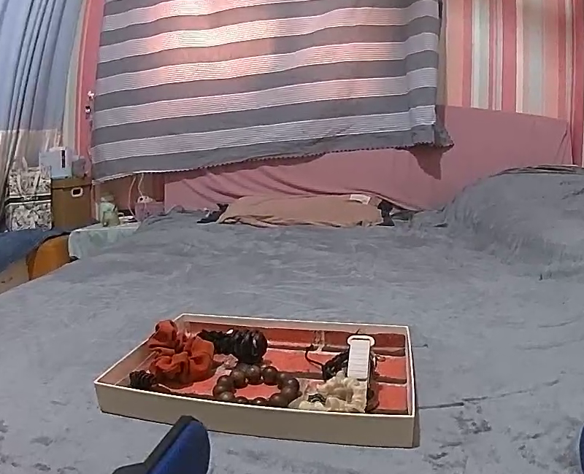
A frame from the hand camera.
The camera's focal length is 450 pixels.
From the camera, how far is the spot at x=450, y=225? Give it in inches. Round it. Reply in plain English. From where the picture was taken, the spot at x=450, y=225 is about 66 inches away.
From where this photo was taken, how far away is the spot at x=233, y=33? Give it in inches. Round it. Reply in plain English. Relative to the camera, the spot at x=233, y=33 sits at a depth of 80 inches.
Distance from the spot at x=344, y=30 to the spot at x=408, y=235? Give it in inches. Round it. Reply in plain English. In the real scene, the spot at x=408, y=235 and the spot at x=344, y=30 are separated by 42 inches, point to point.
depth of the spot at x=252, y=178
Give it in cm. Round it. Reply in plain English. The distance between the lens and the spot at x=252, y=178 is 211 centimetres.
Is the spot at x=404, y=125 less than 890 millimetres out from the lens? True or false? false
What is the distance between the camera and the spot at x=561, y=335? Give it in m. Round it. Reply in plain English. In camera coordinates, the spot at x=561, y=335 has a depth of 0.58 metres.
